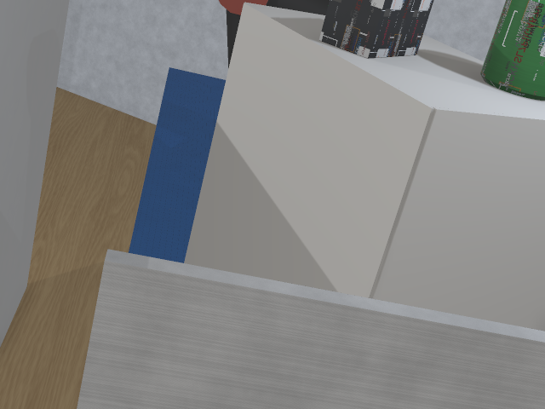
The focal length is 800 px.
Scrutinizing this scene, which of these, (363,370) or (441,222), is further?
(441,222)

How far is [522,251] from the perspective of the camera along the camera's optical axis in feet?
2.96

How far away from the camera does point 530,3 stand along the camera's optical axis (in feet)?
2.89

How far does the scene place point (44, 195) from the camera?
3.65 m

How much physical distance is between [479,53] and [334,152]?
3447 mm

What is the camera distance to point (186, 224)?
155.1cm

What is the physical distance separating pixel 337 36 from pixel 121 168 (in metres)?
3.37

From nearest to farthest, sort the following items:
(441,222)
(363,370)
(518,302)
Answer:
(363,370)
(441,222)
(518,302)

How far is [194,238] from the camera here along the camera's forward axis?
1.16m

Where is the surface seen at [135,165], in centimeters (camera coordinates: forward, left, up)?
(425.3, 72.4, 20.5)

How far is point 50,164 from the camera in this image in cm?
399.6

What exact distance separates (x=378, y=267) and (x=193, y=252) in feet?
1.37

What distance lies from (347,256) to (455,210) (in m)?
0.12

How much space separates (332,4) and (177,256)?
25.48 inches

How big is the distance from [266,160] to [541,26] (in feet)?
1.15

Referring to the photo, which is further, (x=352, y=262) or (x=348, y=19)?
(x=348, y=19)

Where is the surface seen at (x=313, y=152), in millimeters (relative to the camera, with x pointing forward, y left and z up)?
(905, -47, 58)

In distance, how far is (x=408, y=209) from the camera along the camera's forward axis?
2.569ft

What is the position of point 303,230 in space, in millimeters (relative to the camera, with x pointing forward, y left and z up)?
(920, -36, -30)

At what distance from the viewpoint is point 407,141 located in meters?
0.77

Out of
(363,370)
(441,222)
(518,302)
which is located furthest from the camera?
(518,302)

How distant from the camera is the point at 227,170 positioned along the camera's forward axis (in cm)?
107.6
